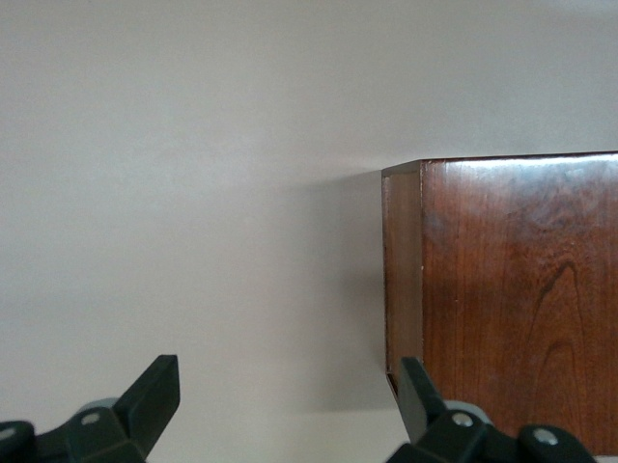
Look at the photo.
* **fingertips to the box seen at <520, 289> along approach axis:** 23.8 centimetres.
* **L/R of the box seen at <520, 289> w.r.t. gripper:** Right.
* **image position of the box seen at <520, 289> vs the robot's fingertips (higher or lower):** Higher.
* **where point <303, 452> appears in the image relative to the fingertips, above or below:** Below.
